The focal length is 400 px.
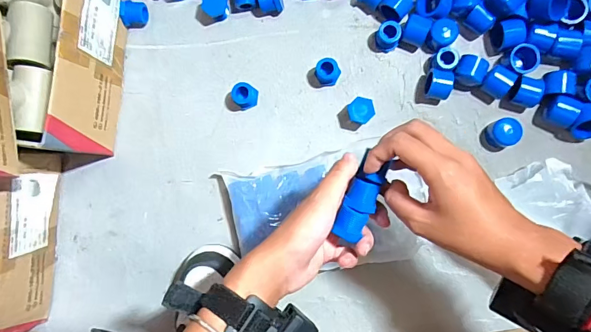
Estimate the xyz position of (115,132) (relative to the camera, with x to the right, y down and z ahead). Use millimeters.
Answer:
(-227, -42, 502)

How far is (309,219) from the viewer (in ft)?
1.010

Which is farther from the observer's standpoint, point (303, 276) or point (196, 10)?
point (196, 10)

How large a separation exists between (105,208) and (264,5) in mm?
322

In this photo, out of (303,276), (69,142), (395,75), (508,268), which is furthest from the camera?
(395,75)

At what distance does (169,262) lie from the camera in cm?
49.7

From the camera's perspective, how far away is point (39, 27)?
0.434 metres

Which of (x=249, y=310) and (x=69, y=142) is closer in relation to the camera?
(x=249, y=310)

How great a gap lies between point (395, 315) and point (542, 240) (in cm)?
23.1

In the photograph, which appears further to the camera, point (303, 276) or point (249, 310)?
point (303, 276)

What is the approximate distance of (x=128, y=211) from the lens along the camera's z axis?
0.504 m

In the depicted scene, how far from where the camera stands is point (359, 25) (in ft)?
1.559

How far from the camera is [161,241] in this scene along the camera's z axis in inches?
19.64

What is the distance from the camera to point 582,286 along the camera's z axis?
0.798 ft

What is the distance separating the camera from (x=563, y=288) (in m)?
0.251

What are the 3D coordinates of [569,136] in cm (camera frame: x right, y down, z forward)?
(30.2, -3.2, 43.8)

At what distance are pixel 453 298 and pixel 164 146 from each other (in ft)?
1.275

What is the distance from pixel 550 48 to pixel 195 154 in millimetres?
421

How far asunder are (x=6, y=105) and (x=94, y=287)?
248 mm

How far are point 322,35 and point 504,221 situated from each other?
0.303 m

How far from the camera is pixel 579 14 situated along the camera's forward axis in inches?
17.15

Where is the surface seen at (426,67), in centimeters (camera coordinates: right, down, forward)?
(15.3, -11.6, 46.5)

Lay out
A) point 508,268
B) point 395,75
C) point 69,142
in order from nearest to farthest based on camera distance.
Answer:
point 508,268 → point 69,142 → point 395,75
